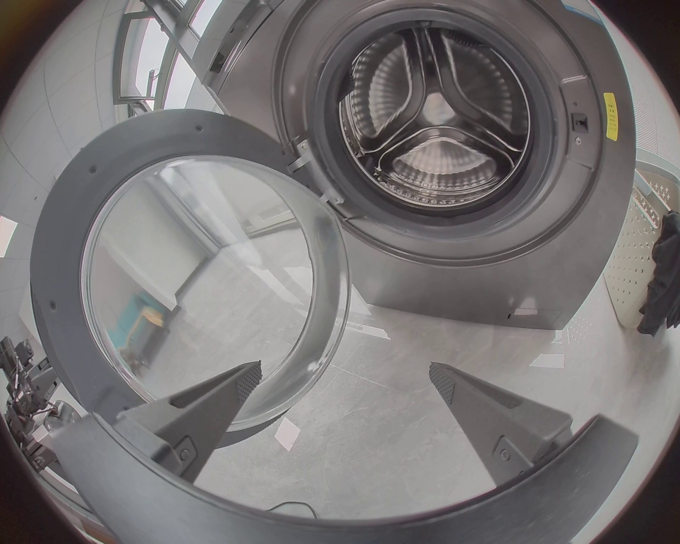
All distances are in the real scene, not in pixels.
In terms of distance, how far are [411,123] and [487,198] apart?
0.32m

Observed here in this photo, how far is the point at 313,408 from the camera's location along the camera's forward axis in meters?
0.48

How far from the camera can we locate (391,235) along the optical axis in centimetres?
32.7

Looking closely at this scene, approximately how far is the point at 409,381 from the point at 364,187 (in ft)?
1.53

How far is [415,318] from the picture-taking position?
20.84 inches

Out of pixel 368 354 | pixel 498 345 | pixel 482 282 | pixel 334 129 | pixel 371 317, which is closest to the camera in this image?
pixel 334 129

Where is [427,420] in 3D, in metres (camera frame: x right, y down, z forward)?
(0.200, 0.344, 0.329)

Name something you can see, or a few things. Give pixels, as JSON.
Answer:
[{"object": "open door", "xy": [191, 276]}, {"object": "basket", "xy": [638, 276]}]

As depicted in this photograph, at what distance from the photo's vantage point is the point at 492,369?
32.6 centimetres

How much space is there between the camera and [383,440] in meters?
0.34

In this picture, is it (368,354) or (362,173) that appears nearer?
(362,173)

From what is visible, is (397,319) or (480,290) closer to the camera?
(480,290)

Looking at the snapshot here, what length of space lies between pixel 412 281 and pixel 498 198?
9.66 inches

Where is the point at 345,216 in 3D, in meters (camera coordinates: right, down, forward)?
(0.010, -0.098, 0.324)

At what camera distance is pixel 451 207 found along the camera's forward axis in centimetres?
28.7

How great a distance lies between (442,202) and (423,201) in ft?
0.12

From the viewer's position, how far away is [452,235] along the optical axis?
26.2 centimetres

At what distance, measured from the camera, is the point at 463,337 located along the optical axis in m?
0.42
